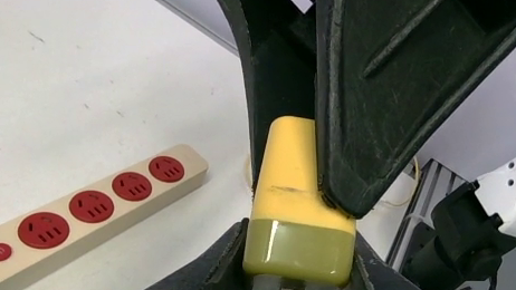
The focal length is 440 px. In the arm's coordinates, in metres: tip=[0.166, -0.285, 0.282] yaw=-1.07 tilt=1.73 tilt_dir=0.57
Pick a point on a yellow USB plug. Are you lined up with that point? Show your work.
Yellow USB plug: at (301, 238)
Going straight down, the gripper lands at: (298, 234)
Offset right in the image ≈ -0.011 m
Offset up in the image ≈ -0.030 m
Image right, in the arm's axes = (cos(yaw), sin(yaw)) = (cos(-1.07), sin(-1.07)) = (0.480, -0.877)
Image up, in the arm's axes = (-sin(yaw), cos(yaw)) = (0.877, 0.480)
Move = offset right * image right + offset up * image up = -0.011 * (0.480, -0.877) + (-0.030) * (0.877, 0.480) = (-0.032, -0.005) m
New position = tip + move = (0.166, -0.285) + (-0.032, -0.005) = (0.134, -0.290) m
Distance to move = sqrt((-0.032)^2 + (-0.005)^2) = 0.032 m
Lined up (within 0.02 m)? 0.032 >= 0.02, so no
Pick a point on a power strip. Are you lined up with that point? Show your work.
Power strip: at (2, 260)
Going straight down, the gripper lands at: (298, 234)
Offset right in the image ≈ -0.149 m
Offset up in the image ≈ 0.107 m (as if seen from straight overhead; perspective puts the point's pixel below the landing spot)
Image right, in the arm's axes = (cos(yaw), sin(yaw)) = (cos(-1.07), sin(-1.07)) = (0.480, -0.877)
Image up, in the arm's axes = (-sin(yaw), cos(yaw)) = (0.877, 0.480)
Move = offset right * image right + offset up * image up = -0.149 * (0.480, -0.877) + 0.107 * (0.877, 0.480) = (0.022, 0.182) m
New position = tip + move = (0.166, -0.285) + (0.022, 0.182) = (0.188, -0.103) m
Distance to move = sqrt(0.022^2 + 0.182^2) = 0.183 m
Lined up (within 0.02 m)? 0.183 >= 0.02, so no
